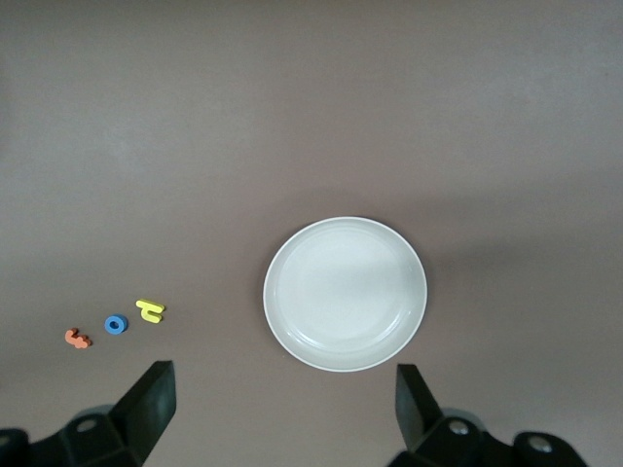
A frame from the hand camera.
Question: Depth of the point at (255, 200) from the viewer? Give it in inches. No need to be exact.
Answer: The camera is 18 inches from the point at (255, 200).

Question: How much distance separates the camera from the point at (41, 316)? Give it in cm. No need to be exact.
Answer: Roughly 48 centimeters.

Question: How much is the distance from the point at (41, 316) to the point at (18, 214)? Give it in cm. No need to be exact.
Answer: I get 13 centimeters.

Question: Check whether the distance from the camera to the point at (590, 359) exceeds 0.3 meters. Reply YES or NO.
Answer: YES

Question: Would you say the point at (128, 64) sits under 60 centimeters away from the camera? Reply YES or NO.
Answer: YES

